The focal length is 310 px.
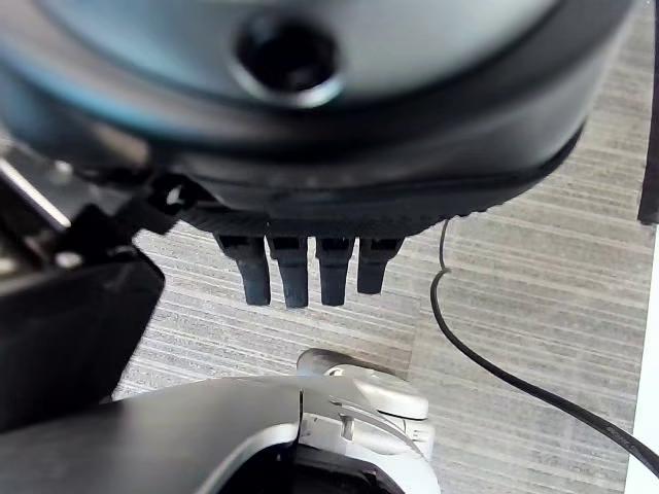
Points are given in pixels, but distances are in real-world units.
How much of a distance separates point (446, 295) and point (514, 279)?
0.137 meters

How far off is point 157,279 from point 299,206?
42mm

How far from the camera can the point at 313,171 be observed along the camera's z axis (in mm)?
60

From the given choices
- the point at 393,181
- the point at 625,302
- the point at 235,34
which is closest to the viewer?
the point at 235,34

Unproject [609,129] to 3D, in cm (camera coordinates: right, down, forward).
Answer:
(58.0, -26.6, 63.9)

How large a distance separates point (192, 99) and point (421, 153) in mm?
41

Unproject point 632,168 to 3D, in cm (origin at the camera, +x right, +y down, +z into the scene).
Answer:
(61.7, -18.1, 62.5)

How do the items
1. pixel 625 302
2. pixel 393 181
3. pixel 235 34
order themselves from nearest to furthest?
pixel 235 34 → pixel 393 181 → pixel 625 302

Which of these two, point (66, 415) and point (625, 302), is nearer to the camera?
point (66, 415)

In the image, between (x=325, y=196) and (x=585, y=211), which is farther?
(x=585, y=211)

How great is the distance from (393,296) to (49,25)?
2.103 ft

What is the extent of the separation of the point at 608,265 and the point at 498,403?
347 mm

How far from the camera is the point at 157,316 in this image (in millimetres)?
694

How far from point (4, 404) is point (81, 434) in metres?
0.017

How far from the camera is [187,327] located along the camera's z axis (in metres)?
0.683

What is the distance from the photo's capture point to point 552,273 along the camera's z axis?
618 millimetres

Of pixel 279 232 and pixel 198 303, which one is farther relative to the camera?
pixel 198 303

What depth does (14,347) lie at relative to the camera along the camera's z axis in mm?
59

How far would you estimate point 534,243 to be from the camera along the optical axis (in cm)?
62.9

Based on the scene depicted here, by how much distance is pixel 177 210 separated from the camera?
0.069m

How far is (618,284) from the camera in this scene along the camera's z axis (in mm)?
603

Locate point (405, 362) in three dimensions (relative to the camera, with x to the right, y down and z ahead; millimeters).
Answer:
(155, 214, 631)

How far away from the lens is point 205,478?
6.2cm
